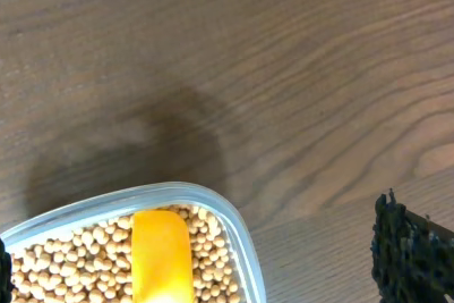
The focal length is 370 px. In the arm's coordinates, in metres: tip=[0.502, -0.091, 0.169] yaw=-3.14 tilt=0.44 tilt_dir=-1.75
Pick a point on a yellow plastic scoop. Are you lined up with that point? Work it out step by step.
Yellow plastic scoop: at (163, 293)
Spot straight below the gripper: (156, 164)
Offset right in the image: about 0.002 m
Offset up in the image: about -0.053 m
Image right, in the arm's axes = (cos(yaw), sin(yaw)) = (cos(-3.14), sin(-3.14)) = (-1.000, -0.002)
Image up, in the arm's axes = (-sin(yaw), cos(yaw)) = (0.002, -1.000)
Move = offset right * image right + offset up * image up = 0.002 * (-1.000, -0.002) + (-0.053) * (0.002, -1.000) = (-0.002, 0.053) m
Target = tip + move = (0.502, -0.091) + (-0.002, 0.053) = (0.500, -0.038) m
Length of the move = sqrt((-0.002)^2 + 0.053^2) = 0.053 m
Lined up (within 0.02 m)? 0.053 >= 0.02, so no
